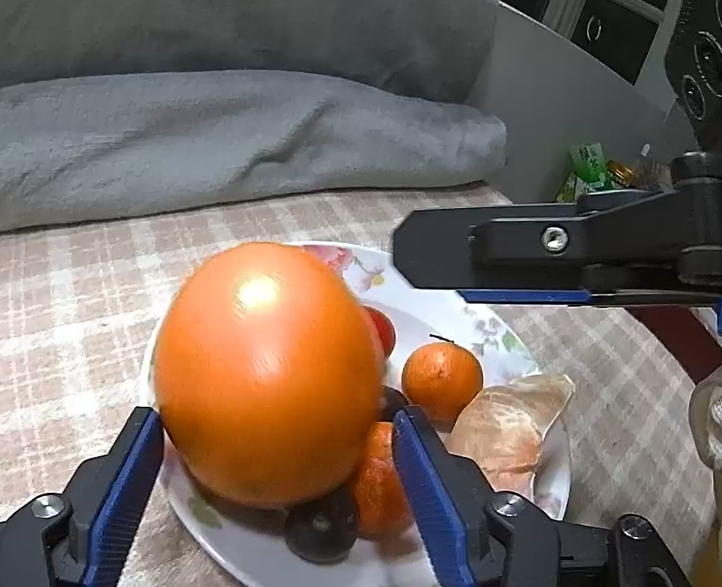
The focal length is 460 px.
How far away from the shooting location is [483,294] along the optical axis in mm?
103

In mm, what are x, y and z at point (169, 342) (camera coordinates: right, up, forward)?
(-45, -12, 103)

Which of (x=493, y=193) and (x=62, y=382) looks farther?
(x=493, y=193)

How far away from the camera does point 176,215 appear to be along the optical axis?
26.0 cm

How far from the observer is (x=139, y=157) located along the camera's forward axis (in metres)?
0.24

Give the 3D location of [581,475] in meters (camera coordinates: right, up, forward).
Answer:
(0.122, -0.095, 0.212)

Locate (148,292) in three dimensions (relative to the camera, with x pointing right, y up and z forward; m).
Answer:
(-0.104, 0.000, 0.209)

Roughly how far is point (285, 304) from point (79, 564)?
0.07 meters

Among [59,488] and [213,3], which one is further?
[213,3]

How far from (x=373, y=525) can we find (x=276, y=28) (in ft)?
0.98

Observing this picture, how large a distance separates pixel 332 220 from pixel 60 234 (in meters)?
0.18

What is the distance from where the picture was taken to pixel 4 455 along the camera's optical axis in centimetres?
12.4

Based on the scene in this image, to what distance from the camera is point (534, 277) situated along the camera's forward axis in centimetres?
9.4

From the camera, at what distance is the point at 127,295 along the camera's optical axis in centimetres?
20.3

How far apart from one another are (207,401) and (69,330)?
0.13 m

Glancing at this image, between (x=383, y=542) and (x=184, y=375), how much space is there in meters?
0.10

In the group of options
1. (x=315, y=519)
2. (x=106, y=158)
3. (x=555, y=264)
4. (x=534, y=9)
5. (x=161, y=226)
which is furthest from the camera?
(x=534, y=9)

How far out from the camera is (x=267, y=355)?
0.10m

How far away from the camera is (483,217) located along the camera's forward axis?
0.326 feet

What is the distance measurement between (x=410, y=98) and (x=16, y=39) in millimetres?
312

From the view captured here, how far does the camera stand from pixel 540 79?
1.617 feet

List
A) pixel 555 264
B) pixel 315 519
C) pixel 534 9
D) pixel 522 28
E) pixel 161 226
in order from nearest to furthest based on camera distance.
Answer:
pixel 555 264
pixel 315 519
pixel 161 226
pixel 522 28
pixel 534 9

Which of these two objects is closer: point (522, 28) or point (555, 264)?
point (555, 264)
